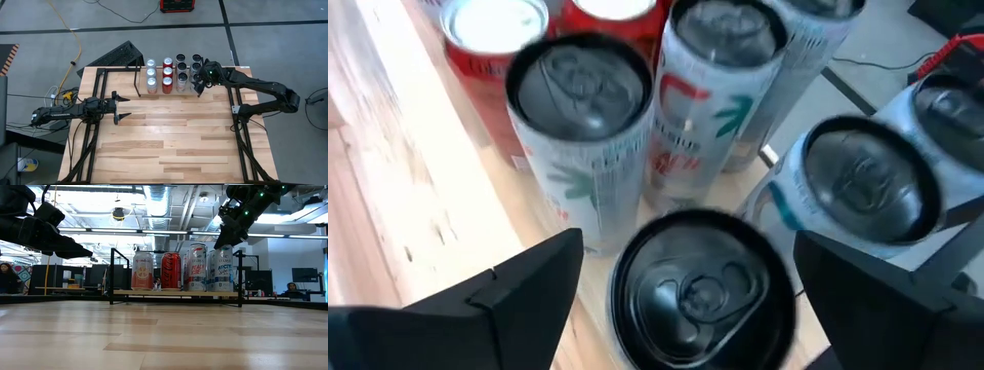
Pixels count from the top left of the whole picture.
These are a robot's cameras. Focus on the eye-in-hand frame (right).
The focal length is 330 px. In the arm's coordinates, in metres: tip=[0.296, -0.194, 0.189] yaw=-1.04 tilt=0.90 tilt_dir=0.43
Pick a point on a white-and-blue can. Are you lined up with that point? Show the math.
White-and-blue can: pixel (703, 293)
Going straight down, the gripper lands at: (677, 267)
Offset right in the image ≈ 0.010 m
Offset up in the image ≈ -0.009 m
Image right, in the arm's axes = (cos(yaw), sin(yaw)) = (cos(-1.04), sin(-1.04)) = (0.506, -0.862)
Image up, in the arm's axes = (-sin(yaw), cos(yaw)) = (0.862, 0.506)
Move = offset right × image right + offset up × image up = 0.010 × (0.506, -0.862) + (-0.009) × (0.862, 0.506) = (-0.003, -0.013) m
Target = tip + move = (0.296, -0.194) + (-0.003, -0.013) = (0.293, -0.207) m
Distance to move = √((-0.003)² + (-0.013)²) = 0.013 m
Lined up (within 0.02 m)? 0.013 < 0.02, so yes
